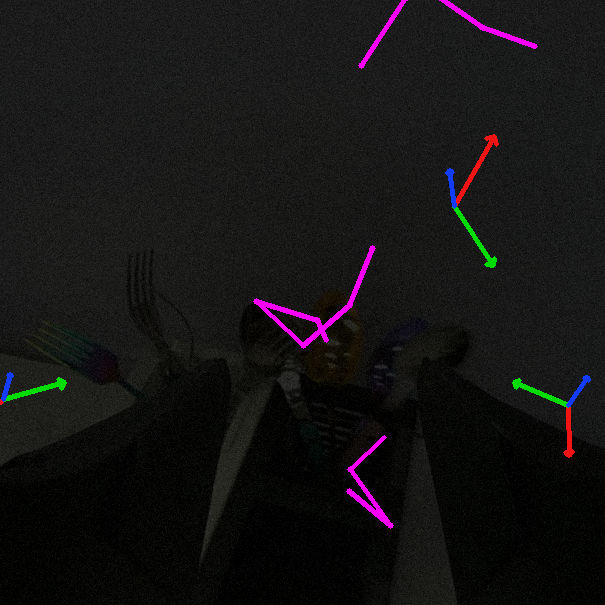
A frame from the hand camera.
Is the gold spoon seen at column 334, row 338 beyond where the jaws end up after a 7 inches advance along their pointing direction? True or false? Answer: False.
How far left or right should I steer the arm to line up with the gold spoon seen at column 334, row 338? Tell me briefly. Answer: 0.3 inches to the right, roughly.
